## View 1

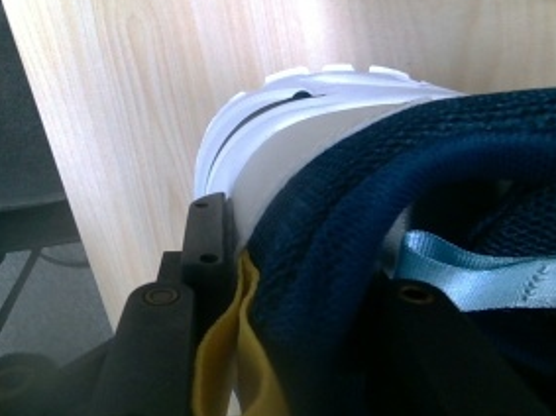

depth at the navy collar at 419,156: 0.080 m.
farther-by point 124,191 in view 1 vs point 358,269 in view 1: 0.190 m.
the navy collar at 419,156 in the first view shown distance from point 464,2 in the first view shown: 0.201 m.
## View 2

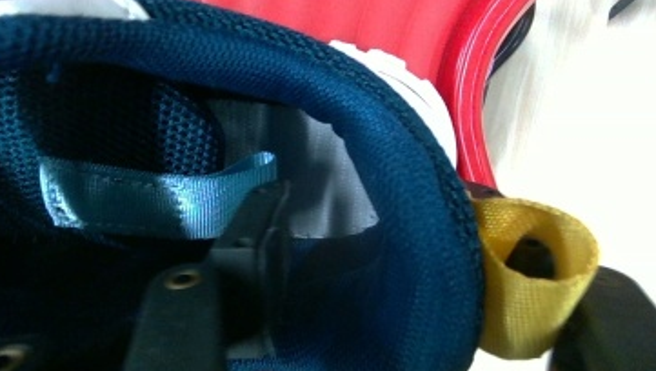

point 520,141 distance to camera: 0.432 m.
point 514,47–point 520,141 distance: 0.129 m.
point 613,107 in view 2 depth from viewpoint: 0.401 m.
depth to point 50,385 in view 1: 0.057 m.
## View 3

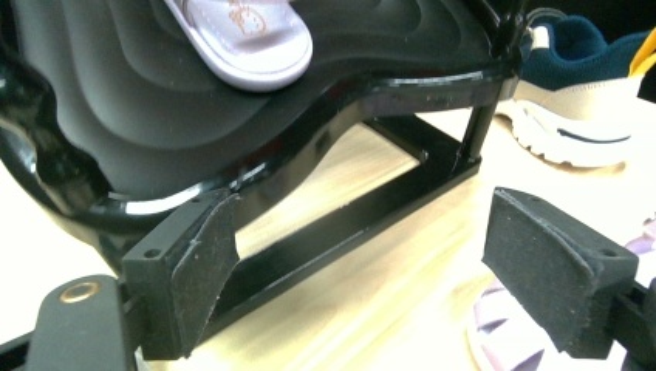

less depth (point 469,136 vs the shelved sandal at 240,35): The shelved sandal at 240,35.
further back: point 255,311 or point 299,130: Point 255,311.
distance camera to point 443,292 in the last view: 0.205 m.
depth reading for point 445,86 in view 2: 0.153 m.
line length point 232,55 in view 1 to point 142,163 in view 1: 0.086 m.
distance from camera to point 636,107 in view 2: 0.395 m.
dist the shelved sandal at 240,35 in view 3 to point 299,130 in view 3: 0.055 m.
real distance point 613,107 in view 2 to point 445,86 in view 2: 0.354 m.
